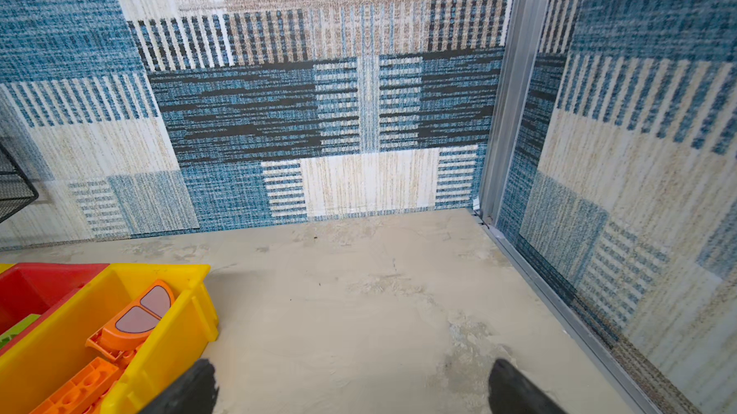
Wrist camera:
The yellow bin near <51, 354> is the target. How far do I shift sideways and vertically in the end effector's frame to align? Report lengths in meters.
0.266 meters to the left, then 0.124 meters down
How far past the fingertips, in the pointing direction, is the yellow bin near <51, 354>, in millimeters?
115 millimeters
